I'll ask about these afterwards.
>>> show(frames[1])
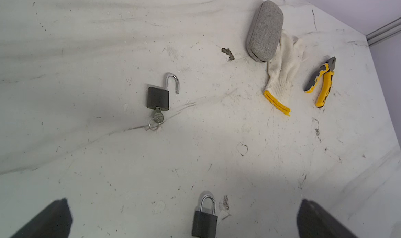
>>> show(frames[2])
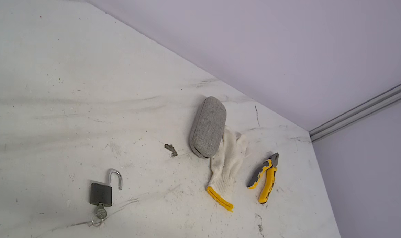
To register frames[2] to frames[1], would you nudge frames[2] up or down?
Up
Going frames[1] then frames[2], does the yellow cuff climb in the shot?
No
